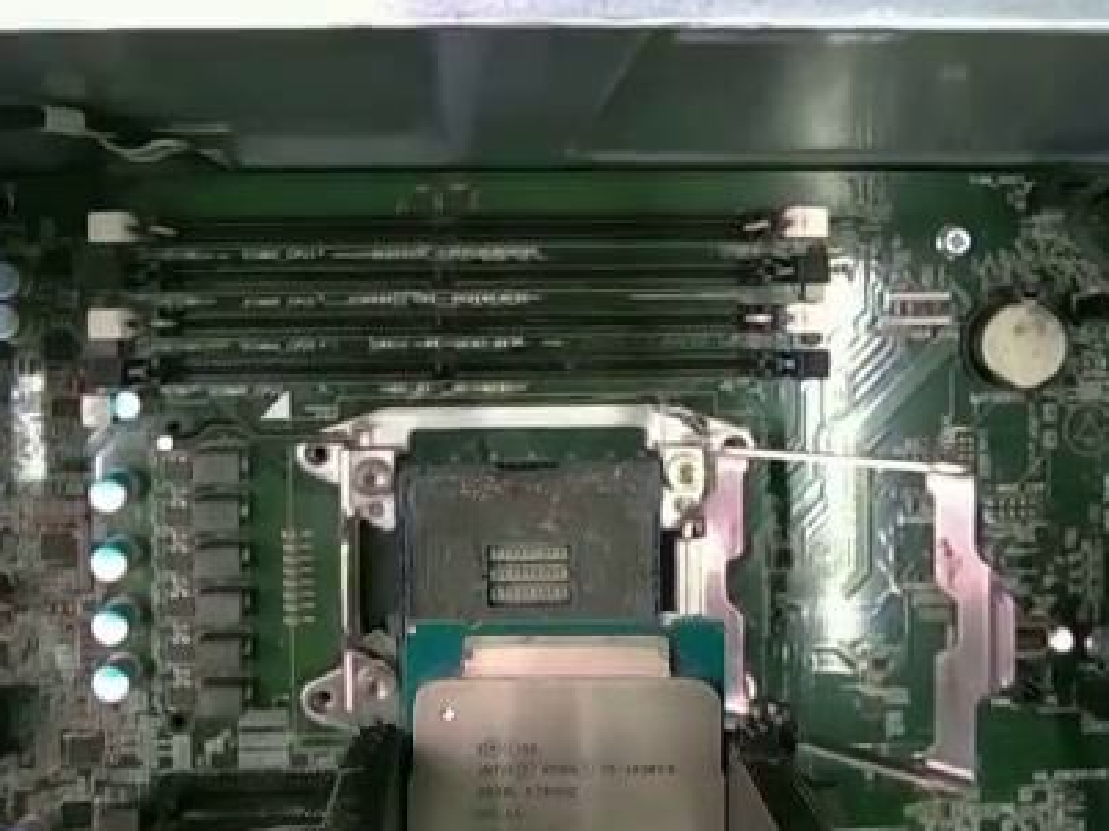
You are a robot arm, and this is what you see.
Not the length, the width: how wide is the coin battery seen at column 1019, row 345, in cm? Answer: 2.3 centimetres or so.
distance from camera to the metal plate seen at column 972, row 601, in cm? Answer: About 19.9 centimetres.
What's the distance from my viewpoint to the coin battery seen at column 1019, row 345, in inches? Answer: I'd estimate 9.8 inches.
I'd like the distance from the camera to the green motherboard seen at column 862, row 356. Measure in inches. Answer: It's about 9.9 inches away.
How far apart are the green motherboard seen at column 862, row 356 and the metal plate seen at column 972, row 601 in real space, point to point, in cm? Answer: Estimated: 6.9 centimetres.
